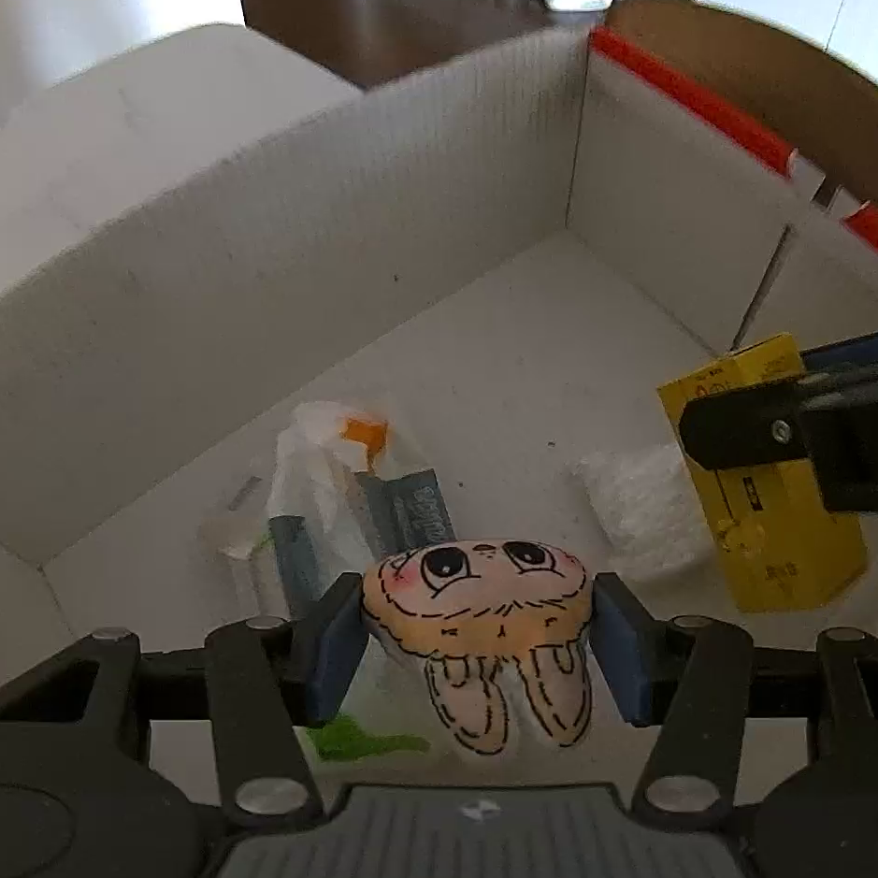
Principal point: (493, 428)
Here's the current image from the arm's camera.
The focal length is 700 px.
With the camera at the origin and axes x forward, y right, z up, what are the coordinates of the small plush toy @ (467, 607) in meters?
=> [0.128, -0.002, -0.034]
